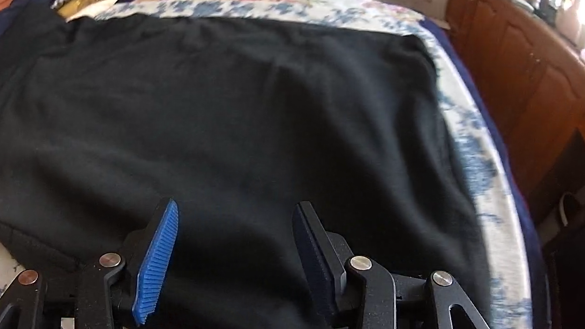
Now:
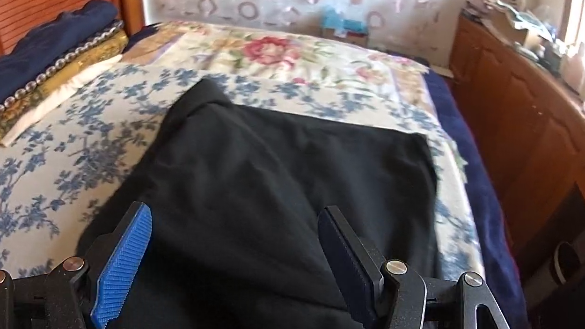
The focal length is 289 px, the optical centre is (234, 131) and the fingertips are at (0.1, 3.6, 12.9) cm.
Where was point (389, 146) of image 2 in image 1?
[384, 44]
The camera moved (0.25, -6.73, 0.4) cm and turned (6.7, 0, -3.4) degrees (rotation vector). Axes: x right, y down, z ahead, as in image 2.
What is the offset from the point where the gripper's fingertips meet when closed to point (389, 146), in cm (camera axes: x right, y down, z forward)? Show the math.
Same point in image 1: (384, 44)
Lens distortion: too large to triangulate
Estimated depth ≈ 27.0 cm
Right of the camera ≈ 16.1 cm
Down from the camera ≈ 1.6 cm
From the fingertips = (right, down, depth) − fingertips = (16.1, 1.6, 27.0) − (0.1, 3.6, 12.9) = (16.0, -2.0, 14.1) cm
Would the fingertips close on that exact spot? no
